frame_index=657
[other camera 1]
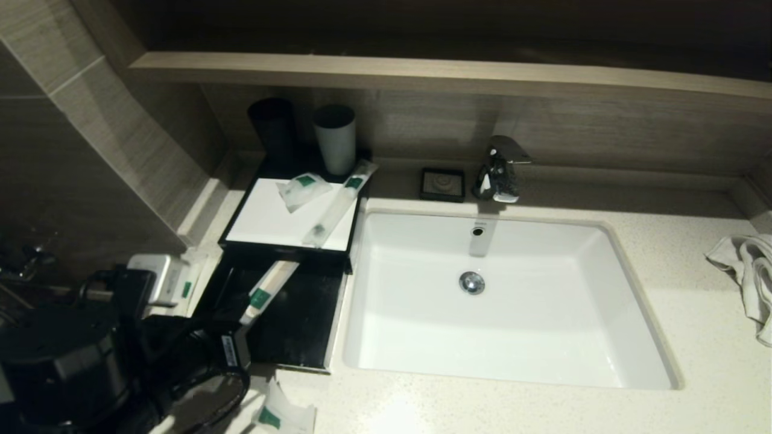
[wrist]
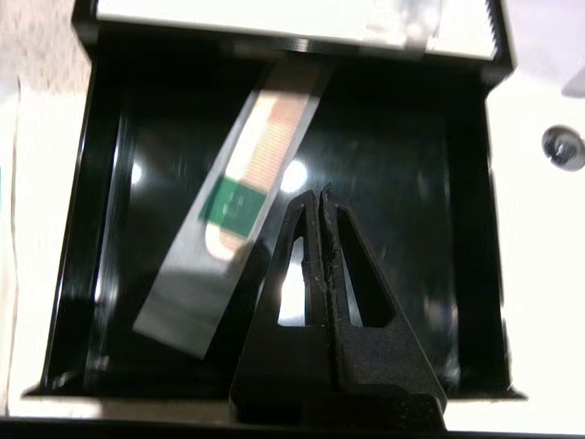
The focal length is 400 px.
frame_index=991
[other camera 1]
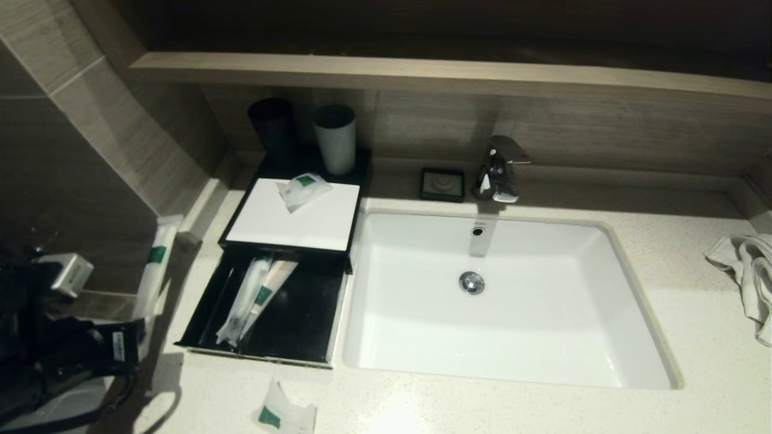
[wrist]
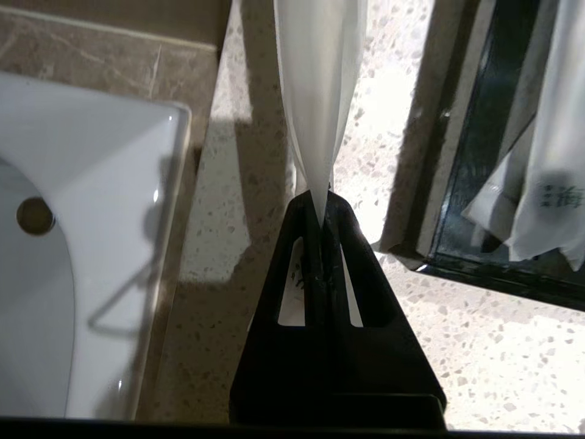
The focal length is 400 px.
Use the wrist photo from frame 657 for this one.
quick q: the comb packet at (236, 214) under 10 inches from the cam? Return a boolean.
true
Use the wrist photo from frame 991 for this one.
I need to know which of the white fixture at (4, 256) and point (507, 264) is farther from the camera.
the white fixture at (4, 256)
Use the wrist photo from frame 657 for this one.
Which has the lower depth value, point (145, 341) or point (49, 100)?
point (145, 341)
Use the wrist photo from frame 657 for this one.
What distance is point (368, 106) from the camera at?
9.5 inches
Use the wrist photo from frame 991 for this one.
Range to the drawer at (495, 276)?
7.4 inches
